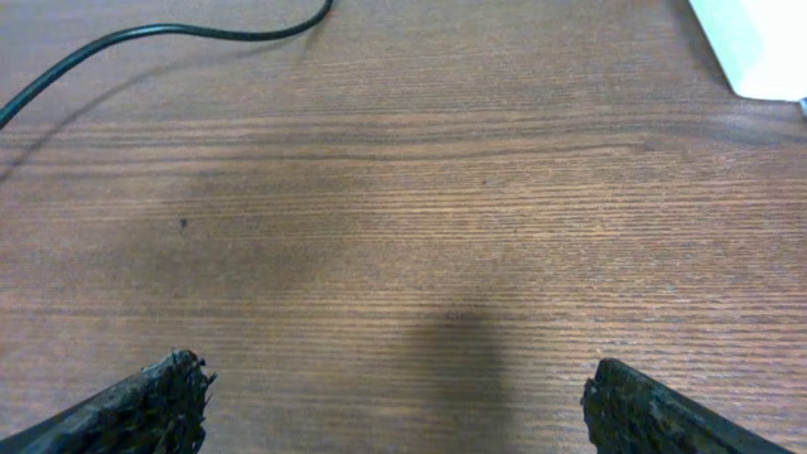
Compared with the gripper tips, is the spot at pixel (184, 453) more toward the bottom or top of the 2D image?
bottom
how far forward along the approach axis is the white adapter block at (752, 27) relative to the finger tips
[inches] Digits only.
4.6
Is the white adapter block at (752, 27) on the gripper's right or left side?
right
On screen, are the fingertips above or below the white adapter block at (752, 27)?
below
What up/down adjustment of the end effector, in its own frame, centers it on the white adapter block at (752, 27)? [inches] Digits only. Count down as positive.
-3.0
